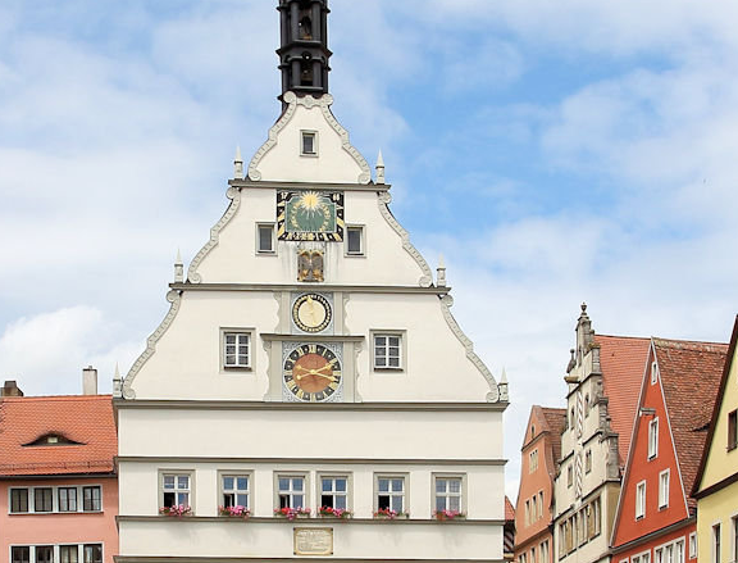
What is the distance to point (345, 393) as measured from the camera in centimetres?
5457

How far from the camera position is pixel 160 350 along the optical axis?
5477 centimetres

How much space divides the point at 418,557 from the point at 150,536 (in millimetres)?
6437

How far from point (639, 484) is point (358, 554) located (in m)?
11.1

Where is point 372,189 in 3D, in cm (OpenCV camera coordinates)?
(8, -224, 5479)

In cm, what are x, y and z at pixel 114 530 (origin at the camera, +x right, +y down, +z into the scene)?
(-731, 718, 6540)

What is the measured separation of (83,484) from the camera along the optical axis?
66.0 meters

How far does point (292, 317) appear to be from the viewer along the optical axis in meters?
54.6

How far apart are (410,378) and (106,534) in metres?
14.5

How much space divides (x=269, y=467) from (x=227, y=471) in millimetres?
1021

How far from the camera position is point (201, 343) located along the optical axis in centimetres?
5467

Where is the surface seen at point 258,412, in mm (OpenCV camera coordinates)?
(-2668, 3161, 54539)

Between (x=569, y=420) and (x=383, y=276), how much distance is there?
18.9 m

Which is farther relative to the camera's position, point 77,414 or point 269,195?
point 77,414

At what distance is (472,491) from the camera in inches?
2145

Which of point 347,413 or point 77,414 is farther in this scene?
point 77,414

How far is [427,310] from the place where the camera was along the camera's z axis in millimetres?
54742

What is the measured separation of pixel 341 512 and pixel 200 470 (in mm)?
3545

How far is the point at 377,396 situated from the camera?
54.6 m

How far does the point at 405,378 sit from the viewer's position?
5461cm
